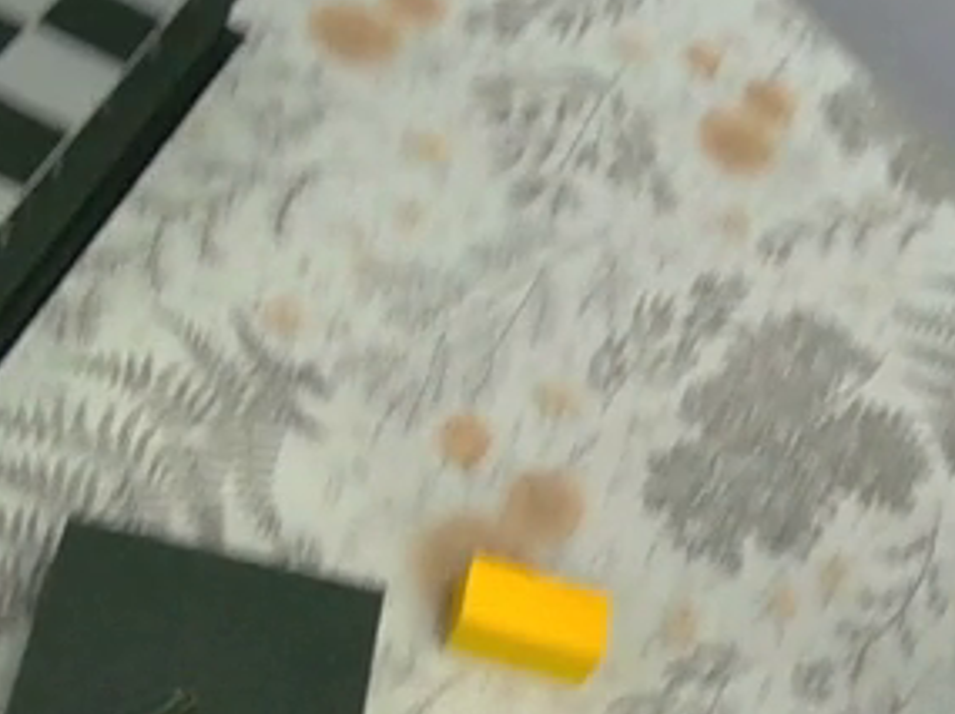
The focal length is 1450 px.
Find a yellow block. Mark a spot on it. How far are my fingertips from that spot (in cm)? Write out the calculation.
Where the fingertips would meet: pixel (646, 707), depth: about 14.9 cm
Yellow block: pixel (527, 618), depth: about 48.0 cm
Forward = object depth - fingertip depth = 48.0 - 14.9 = 33.1 cm
Right of the fingertips: about -4.4 cm
Down from the fingertips: about 1.2 cm
Distance = sqrt(forward^2 + right^2 + down^2) = sqrt(33.1^2 + (-4.4)^2 + 1.2^2) = 33.4 cm
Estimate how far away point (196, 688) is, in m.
0.42
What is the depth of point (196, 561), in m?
0.44
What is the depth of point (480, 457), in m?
0.54
